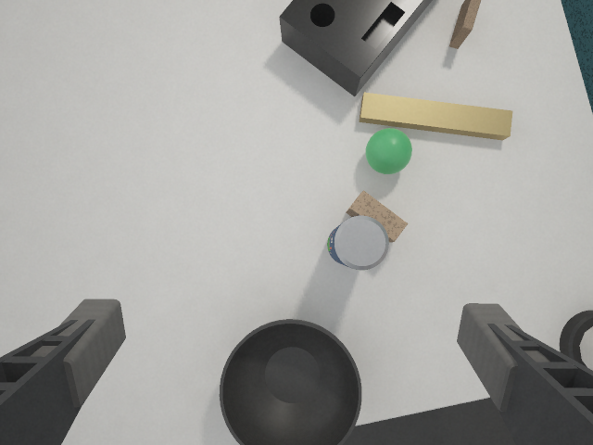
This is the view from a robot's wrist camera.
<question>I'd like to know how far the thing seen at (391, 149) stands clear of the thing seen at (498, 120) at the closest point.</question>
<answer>15 mm</answer>
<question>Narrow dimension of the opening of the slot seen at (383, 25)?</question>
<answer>22 mm</answer>
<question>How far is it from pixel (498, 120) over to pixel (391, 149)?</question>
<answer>156 mm</answer>
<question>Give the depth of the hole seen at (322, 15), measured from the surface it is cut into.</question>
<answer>31 mm</answer>
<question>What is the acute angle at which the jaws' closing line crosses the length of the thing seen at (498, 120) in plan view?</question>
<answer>7 deg</answer>
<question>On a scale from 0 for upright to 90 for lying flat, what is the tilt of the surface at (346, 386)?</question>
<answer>34 deg</answer>
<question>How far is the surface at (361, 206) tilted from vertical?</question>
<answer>90 deg</answer>
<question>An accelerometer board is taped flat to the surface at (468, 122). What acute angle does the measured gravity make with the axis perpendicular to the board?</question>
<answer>0 deg</answer>
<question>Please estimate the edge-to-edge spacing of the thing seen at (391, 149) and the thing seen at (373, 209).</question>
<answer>34 mm</answer>
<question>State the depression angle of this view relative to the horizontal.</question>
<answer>86 deg</answer>
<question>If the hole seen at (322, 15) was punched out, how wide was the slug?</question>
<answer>30 mm</answer>
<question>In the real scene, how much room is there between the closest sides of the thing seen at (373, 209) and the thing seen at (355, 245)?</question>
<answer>6 mm</answer>
